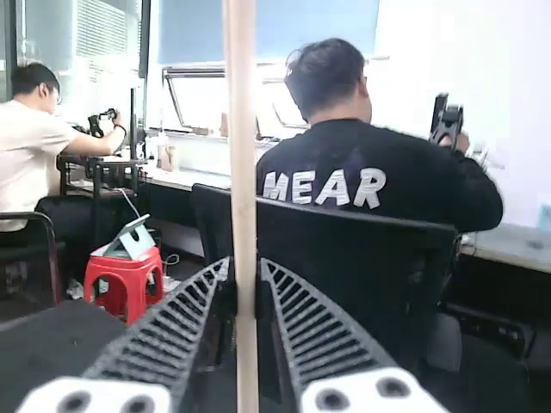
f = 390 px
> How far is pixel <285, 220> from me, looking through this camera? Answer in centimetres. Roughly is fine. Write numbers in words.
sixty centimetres
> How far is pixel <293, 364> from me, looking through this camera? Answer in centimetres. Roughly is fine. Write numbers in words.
nine centimetres
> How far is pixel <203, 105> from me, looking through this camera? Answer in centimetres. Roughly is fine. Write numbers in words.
two hundred eighteen centimetres
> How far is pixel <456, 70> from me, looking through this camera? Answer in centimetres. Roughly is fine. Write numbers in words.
one hundred sixty-seven centimetres
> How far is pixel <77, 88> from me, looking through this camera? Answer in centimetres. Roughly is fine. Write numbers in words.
two hundred seventy-four centimetres
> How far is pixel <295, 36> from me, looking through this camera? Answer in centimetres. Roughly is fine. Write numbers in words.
two hundred centimetres
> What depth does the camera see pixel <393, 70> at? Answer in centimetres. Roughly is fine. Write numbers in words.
one hundred eighty centimetres
